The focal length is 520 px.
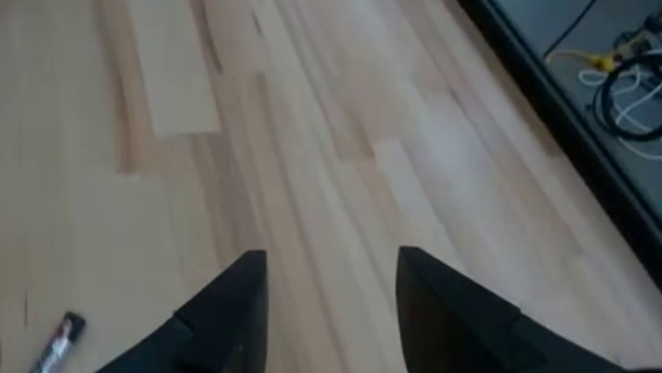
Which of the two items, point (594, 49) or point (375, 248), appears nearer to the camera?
point (375, 248)

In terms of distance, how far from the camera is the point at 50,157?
0.265 meters

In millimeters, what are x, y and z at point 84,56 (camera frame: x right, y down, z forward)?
(-157, -83, 313)

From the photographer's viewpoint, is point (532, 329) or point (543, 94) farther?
point (543, 94)

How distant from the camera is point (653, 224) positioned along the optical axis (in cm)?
36.3

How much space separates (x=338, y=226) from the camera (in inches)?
11.83

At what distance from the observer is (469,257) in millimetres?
318

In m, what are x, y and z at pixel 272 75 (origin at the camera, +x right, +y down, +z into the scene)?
(-0.041, -0.077, 0.356)

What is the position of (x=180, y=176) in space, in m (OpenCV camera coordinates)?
(-0.086, -0.005, 0.285)

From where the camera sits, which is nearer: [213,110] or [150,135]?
[150,135]

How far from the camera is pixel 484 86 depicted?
0.423m

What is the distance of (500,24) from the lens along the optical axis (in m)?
0.451

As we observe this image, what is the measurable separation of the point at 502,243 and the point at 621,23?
2515 millimetres

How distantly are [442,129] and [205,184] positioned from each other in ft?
0.585

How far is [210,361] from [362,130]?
29.8 centimetres

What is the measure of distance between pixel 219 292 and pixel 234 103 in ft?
0.856

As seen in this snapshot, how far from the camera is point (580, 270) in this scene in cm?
34.0

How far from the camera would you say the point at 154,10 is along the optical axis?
0.357m

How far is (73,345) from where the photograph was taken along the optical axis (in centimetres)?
21.7

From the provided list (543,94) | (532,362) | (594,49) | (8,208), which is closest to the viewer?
(532,362)

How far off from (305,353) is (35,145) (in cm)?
18.2

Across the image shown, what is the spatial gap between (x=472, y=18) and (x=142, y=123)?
0.314 meters

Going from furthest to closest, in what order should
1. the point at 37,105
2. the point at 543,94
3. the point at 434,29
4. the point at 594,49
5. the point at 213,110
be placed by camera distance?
the point at 594,49
the point at 434,29
the point at 543,94
the point at 213,110
the point at 37,105
